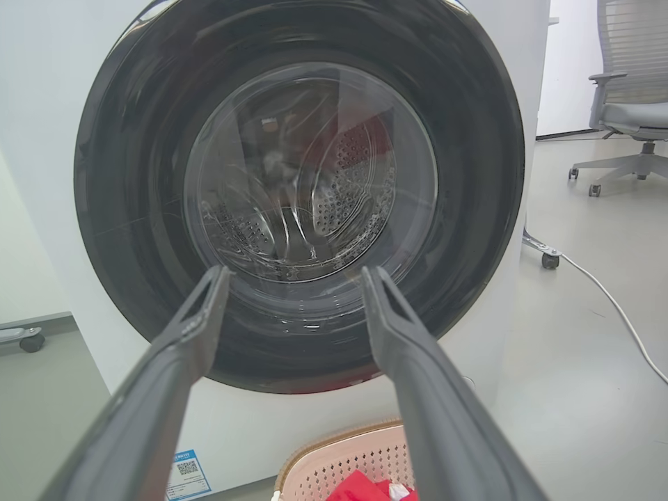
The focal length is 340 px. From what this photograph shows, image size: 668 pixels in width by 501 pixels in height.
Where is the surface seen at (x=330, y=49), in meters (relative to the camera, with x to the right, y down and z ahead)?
(-0.003, -0.182, 0.316)

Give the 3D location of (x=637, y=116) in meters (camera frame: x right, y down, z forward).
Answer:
(1.547, -0.683, 1.879)

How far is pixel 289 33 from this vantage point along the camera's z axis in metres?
0.30

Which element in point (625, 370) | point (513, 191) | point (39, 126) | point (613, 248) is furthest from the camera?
point (613, 248)

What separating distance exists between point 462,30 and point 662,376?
0.88 metres

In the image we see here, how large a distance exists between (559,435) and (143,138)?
32.16 inches

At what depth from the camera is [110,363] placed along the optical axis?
0.40 m

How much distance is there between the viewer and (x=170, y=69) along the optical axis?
0.919 ft

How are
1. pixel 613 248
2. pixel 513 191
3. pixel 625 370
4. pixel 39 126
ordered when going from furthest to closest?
1. pixel 613 248
2. pixel 625 370
3. pixel 513 191
4. pixel 39 126

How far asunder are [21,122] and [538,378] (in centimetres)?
97.3

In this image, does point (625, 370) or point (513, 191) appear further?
point (625, 370)

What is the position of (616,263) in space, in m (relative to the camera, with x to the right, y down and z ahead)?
(0.980, 0.046, 1.270)

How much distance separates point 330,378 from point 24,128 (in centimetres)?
43.4

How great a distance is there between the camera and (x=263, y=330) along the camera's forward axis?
42.6 cm

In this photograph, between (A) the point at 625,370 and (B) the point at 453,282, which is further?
(A) the point at 625,370

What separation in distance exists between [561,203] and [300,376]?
1910 mm

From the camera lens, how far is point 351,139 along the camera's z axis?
406mm

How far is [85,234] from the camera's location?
317 mm

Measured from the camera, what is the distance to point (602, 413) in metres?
0.69

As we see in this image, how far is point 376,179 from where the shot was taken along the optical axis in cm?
44.2

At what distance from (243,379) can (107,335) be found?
177mm

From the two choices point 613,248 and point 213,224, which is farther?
point 613,248

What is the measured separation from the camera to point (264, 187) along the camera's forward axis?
0.41 meters
